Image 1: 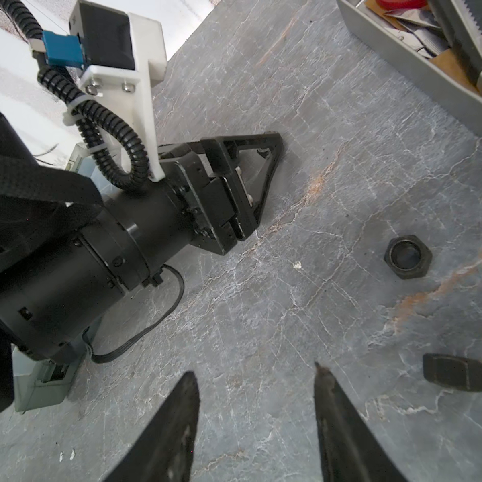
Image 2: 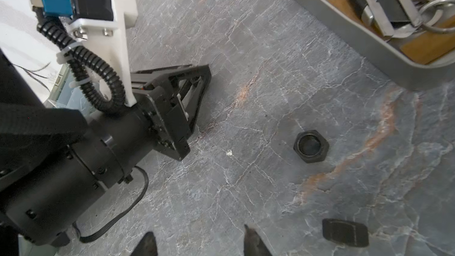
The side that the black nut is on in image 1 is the right.
